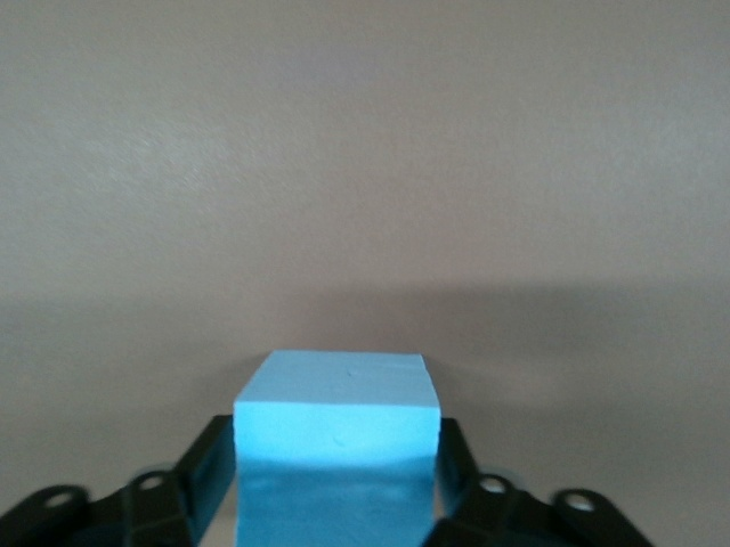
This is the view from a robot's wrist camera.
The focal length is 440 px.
Tell me the distance from the viewpoint to the blue block at pixel (338, 440). In metres, please. No need to be exact.
=> about 0.13 metres
Please tell me the depth of point (641, 332) as seen from the camera. In metres, please. No need to be exact.
=> about 0.19 metres
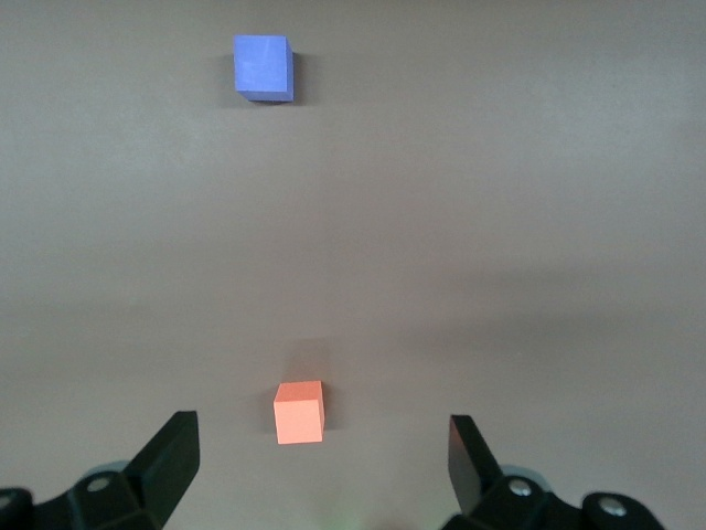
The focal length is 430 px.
Tell me the distance from the viewpoint to the orange block at pixel (300, 412). In metres, please. No need to be exact.
=> about 0.58 metres
Please tell me the depth of point (214, 470) as seen from the camera. In metres, please. No need to be exact.
=> about 0.65 metres
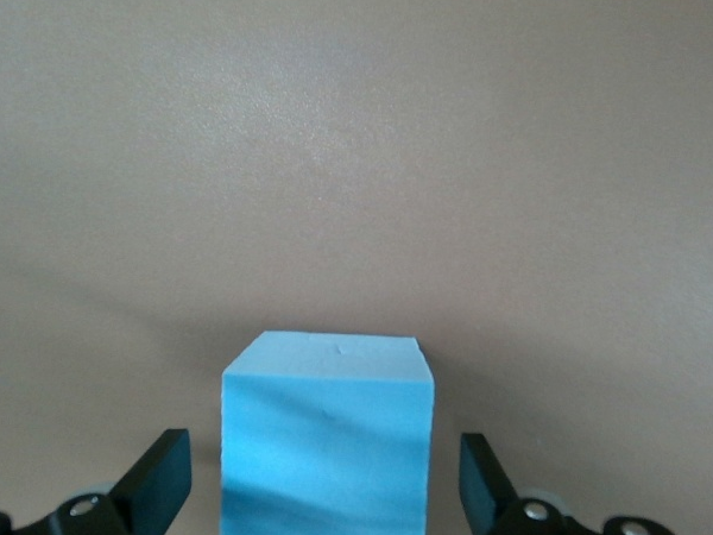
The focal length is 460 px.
Tell me the distance from the viewpoint to the blue block at pixel (327, 451). In metres, please. No need to be exact.
=> about 0.13 metres
Please tell me the depth of point (635, 310) as seen from the camera. In metres, please. No need to be exact.
=> about 0.19 metres
